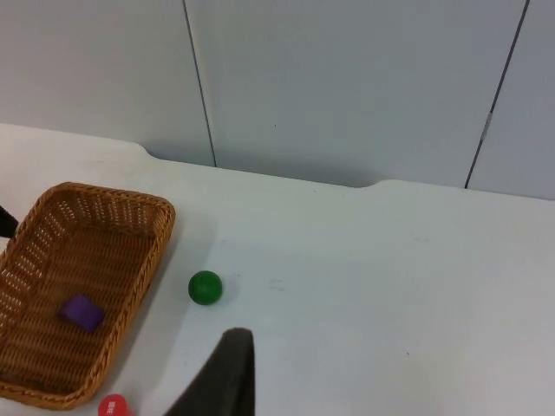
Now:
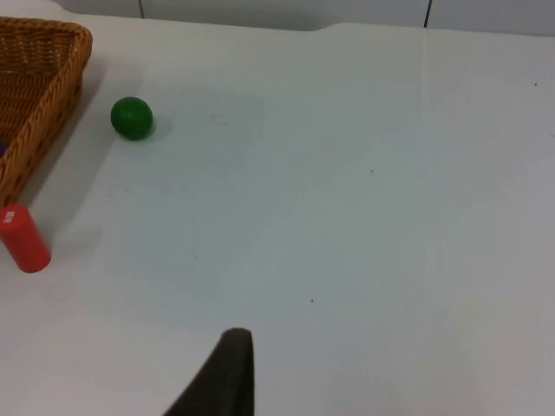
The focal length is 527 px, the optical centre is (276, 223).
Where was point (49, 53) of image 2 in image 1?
[138, 216]
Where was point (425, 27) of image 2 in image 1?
[466, 188]
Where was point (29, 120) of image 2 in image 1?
[126, 305]
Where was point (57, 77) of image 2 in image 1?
[147, 258]
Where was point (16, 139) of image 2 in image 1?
[115, 325]
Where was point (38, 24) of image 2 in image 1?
[131, 196]
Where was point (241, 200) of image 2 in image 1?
[293, 376]
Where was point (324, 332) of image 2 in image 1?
out of view
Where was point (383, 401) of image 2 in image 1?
out of view
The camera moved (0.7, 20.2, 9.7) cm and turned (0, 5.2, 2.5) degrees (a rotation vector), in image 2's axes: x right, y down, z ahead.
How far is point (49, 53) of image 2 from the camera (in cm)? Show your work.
Same point in image 1: (138, 216)
Lens distortion: small
Corrected for the turn = (138, 216) rotated by (0, -5.2, -2.5) degrees = (85, 223)
Shift in y = 223 − 53 = 170 px
Pixels from centre = 223 − 223 = 0 px
Depth = (focal length × move down − pixels from centre × move ahead) / shift = (527 × 20.2 − 0 × 9.7) / 170 = (10645.4 − 0) / 170 = 10645.4 / 170 = 62.6 cm
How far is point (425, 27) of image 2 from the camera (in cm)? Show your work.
Same point in image 1: (466, 188)
Lens distortion: small
Corrected for the turn = (466, 188) rotated by (0, -5.2, -2.5) degrees = (412, 182)
Shift in y = 182 − 27 = 155 px
Pixels from centre = 182 − 223 = -41 px
Depth = (focal length × move down − pixels from centre × move ahead) / shift = (527 × 20.2 − (-41) × 9.7) / 155 = (10645.4 − (-397.7)) / 155 = 11043.1 / 155 = 71.2 cm
